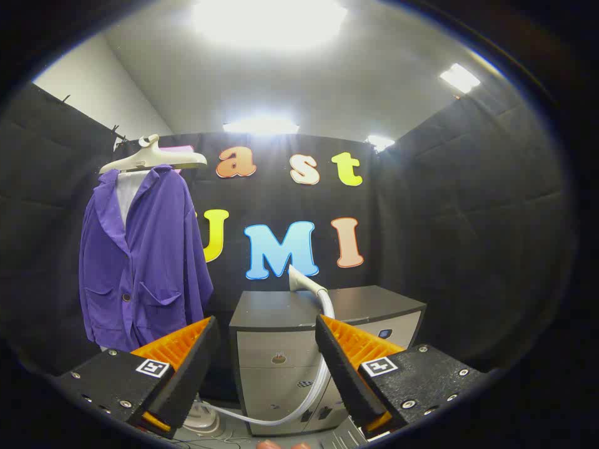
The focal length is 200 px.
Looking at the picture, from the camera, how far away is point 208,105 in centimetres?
217.4

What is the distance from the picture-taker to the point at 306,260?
1.00 m

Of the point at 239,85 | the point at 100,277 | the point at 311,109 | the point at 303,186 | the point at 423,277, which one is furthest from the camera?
the point at 311,109

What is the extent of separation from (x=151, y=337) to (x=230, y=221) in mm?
736

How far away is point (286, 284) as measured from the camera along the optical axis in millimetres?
943

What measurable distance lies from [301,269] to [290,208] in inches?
14.14

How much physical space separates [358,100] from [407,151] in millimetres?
1871

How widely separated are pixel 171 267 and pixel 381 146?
57.57 inches

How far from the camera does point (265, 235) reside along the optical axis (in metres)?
0.99

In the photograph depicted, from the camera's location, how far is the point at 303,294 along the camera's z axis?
64.6cm

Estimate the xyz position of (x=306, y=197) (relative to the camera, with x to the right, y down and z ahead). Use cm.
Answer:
(3.8, -16.9, 110.5)

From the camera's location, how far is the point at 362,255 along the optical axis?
42.95 inches

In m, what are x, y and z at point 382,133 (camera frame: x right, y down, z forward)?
(1.476, -1.779, 2.984)

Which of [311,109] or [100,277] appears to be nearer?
[100,277]

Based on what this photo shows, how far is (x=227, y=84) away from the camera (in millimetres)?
1823

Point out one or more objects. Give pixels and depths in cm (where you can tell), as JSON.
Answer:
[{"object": "cabinet", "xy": [298, 312], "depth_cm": 47.9}, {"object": "hanger", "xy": [151, 158]}]

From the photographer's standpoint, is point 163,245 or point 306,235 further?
point 306,235

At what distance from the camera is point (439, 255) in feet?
2.61
